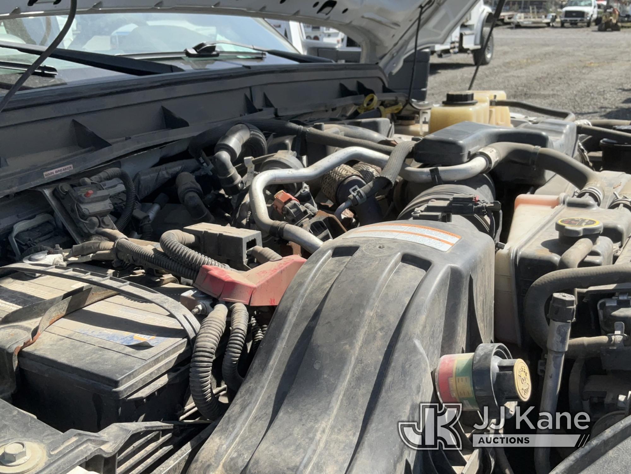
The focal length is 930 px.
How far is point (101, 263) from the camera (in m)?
1.43
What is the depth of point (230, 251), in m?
1.34
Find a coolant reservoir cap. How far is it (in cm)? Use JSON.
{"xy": [578, 227], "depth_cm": 126.6}
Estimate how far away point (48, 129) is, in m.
1.49
